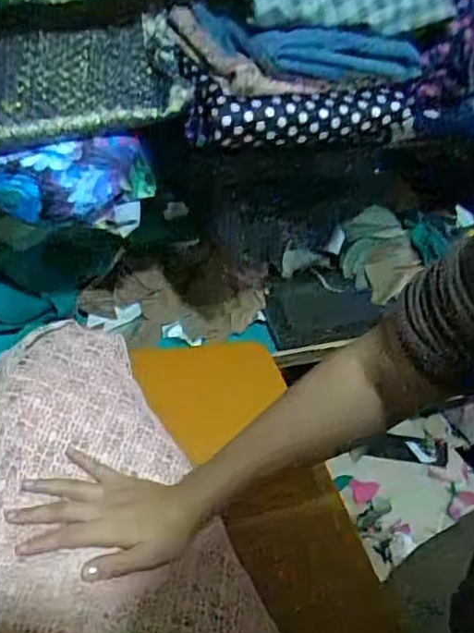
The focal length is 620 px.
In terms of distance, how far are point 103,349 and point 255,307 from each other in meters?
0.34

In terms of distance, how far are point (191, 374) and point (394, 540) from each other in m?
0.76

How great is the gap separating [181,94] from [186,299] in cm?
33.8

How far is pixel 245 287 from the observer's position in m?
0.93

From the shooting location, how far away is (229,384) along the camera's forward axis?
83.8 centimetres

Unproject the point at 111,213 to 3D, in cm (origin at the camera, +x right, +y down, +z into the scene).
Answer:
(-14.5, -11.6, 71.9)

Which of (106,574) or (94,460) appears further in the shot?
(94,460)

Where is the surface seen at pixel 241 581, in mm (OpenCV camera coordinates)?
(4, 214, 484)

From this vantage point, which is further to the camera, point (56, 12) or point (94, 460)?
point (56, 12)

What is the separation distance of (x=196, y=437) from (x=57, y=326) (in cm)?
28.2

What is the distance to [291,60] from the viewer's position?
64.9 cm

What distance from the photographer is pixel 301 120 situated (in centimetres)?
69.3

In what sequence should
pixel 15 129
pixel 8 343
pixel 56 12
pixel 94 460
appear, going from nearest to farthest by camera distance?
1. pixel 94 460
2. pixel 15 129
3. pixel 56 12
4. pixel 8 343

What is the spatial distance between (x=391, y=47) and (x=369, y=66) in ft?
0.09

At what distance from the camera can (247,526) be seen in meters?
0.61

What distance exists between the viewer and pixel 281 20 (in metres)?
0.64

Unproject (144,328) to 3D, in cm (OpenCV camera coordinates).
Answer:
(-13.6, 1.9, 90.4)

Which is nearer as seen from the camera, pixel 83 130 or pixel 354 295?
pixel 83 130

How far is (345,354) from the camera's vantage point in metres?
0.47

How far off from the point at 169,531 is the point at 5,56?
539 millimetres

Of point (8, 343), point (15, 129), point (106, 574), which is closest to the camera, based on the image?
point (106, 574)

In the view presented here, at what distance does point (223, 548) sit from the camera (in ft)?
1.66

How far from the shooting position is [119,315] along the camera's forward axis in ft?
2.96
